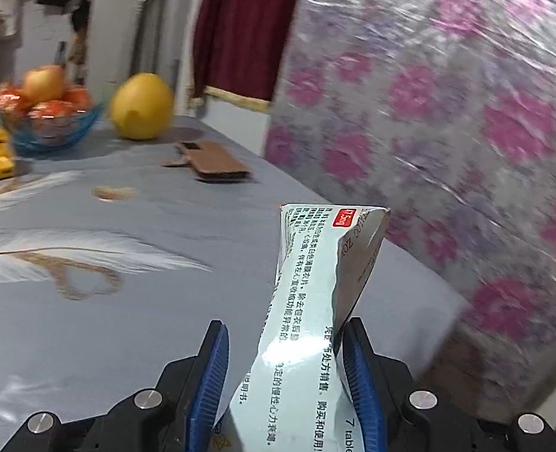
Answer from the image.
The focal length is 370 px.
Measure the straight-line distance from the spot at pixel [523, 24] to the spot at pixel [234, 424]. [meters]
0.560 m
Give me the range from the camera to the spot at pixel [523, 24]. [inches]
14.5 in
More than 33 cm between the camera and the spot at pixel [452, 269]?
Yes
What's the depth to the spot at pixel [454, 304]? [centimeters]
34.6 cm
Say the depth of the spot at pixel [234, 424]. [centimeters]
8.9 cm
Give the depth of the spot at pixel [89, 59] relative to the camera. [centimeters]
197.5 cm
